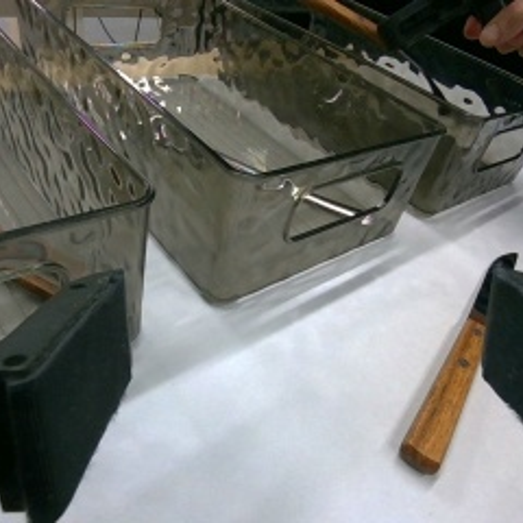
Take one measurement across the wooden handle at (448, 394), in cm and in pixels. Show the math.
Real size ≈ 1.5 cm
Edges: (432, 387), (463, 402)
Apparent size = √((463 - 432)² + (402 - 387)²) = 34 px
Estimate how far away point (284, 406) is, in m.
0.198
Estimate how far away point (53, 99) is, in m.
0.208
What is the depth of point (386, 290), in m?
0.271
